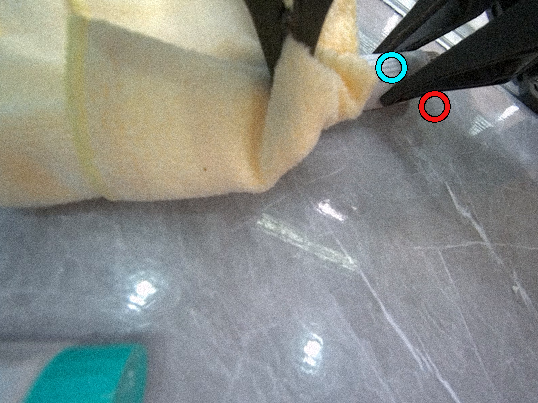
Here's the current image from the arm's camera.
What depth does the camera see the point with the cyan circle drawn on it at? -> 13.3 centimetres
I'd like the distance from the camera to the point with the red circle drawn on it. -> 18.1 centimetres
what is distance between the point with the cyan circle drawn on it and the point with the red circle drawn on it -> 8.1 centimetres
